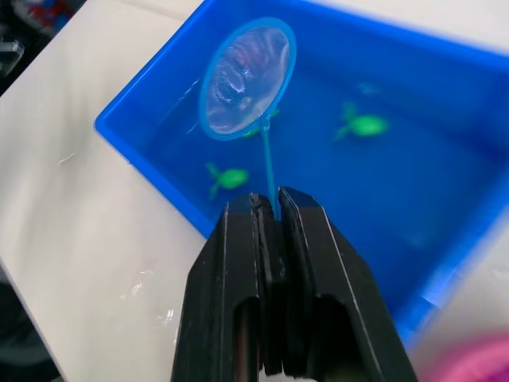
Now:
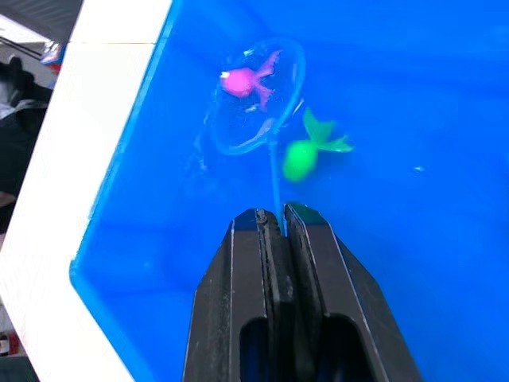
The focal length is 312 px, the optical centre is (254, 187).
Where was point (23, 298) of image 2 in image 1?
out of view
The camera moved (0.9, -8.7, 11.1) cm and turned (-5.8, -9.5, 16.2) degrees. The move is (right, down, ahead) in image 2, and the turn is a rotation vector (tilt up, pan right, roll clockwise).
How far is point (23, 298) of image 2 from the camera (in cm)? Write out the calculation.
Match in image 1: out of view, so can't triangulate
Depth ≈ 42.6 cm
